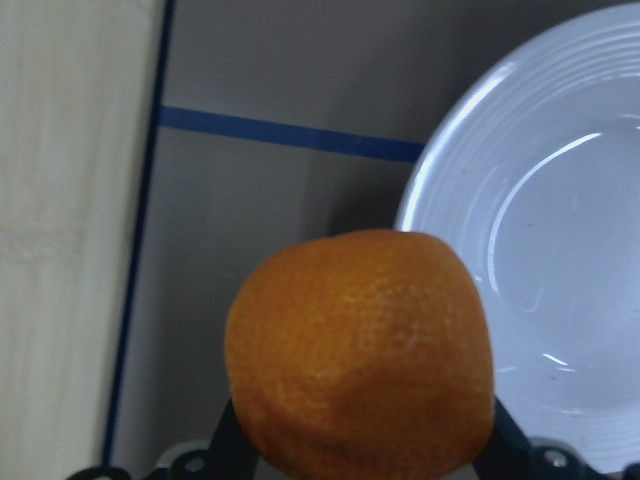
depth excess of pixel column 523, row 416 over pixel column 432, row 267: 100 mm
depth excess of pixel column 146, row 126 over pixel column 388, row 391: 95 mm
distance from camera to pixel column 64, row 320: 222 mm
